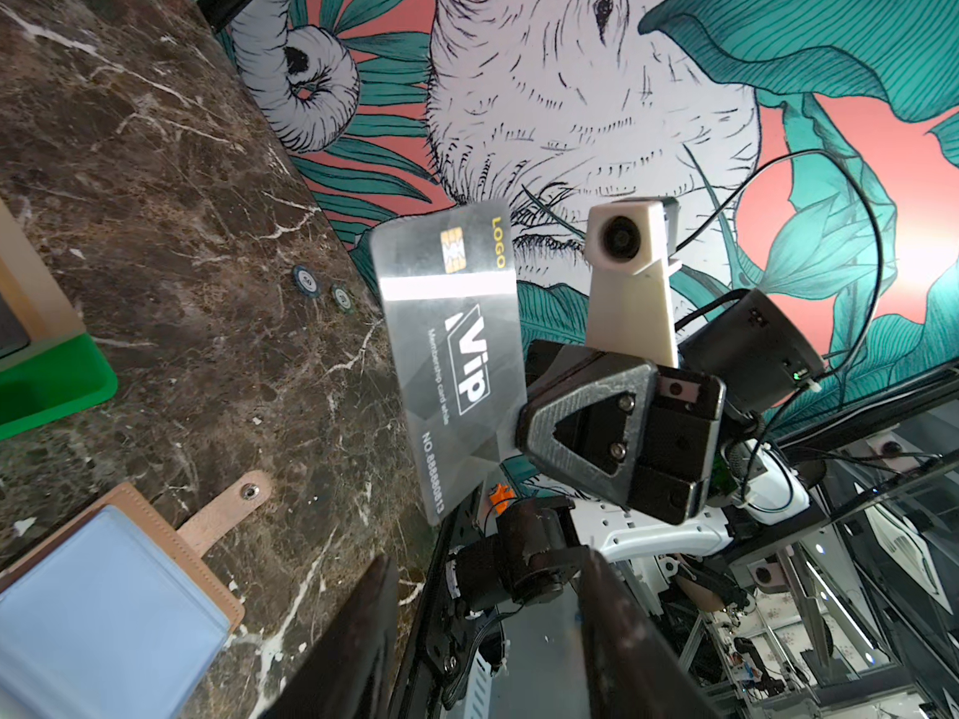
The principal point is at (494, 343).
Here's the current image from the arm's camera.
Assuming camera axes x right, y down, z forward, what's the position vector of the dark grey card with respect to the gripper fingertips, in centimeters?
Answer: (-1.2, -7.1, 2.3)
